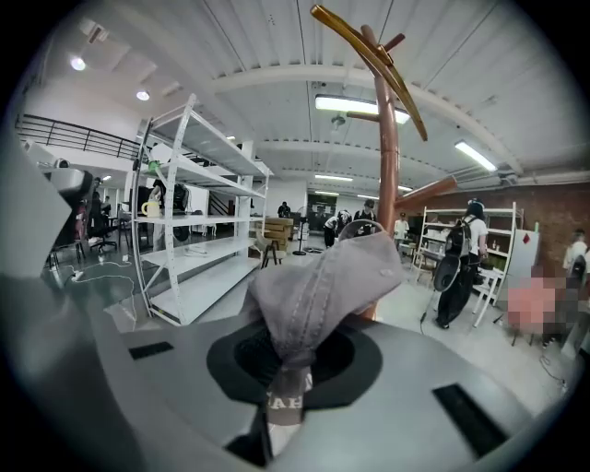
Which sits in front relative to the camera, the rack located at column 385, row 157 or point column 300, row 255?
rack located at column 385, row 157
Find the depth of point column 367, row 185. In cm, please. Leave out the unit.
442.6
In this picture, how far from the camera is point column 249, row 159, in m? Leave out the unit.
1.723
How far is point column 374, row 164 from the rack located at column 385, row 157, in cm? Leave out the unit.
402.4
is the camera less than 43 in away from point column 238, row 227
nope
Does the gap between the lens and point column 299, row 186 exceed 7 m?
nope
